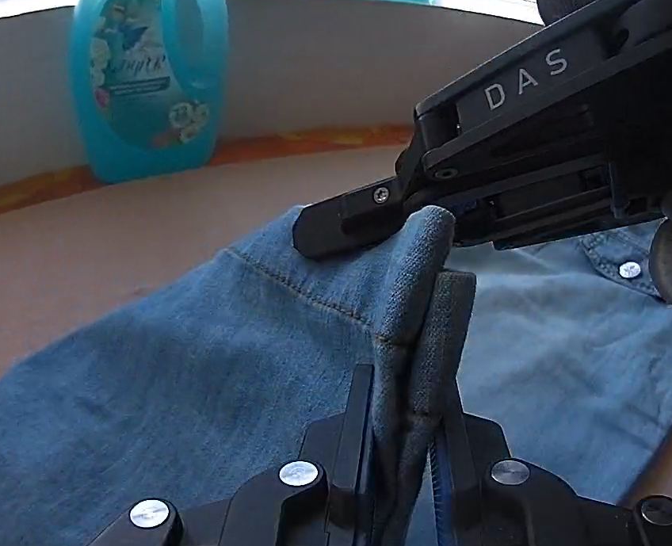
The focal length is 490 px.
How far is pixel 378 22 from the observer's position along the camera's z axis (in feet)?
1.983

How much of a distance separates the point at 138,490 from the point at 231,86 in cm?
49.2

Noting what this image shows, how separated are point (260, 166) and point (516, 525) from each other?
0.542 metres

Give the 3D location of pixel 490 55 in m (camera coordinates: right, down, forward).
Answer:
(0.248, -0.362, 0.721)

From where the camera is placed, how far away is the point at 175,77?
18.36 inches

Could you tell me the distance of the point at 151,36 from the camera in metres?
0.419

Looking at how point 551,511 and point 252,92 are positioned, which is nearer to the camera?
point 551,511

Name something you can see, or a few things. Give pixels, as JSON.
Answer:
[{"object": "metal waist button", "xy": [629, 270]}]

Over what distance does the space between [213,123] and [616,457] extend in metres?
0.504

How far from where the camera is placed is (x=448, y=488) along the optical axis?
0.250 ft

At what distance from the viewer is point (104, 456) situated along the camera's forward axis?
226 millimetres

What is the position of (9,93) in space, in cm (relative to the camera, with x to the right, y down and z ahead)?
(-36.9, -18.7, 42.4)

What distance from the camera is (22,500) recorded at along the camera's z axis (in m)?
0.197

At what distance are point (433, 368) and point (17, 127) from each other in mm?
553

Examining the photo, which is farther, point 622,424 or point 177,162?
point 177,162

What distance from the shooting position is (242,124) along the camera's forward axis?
1.998ft

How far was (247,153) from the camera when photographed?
23.52 inches
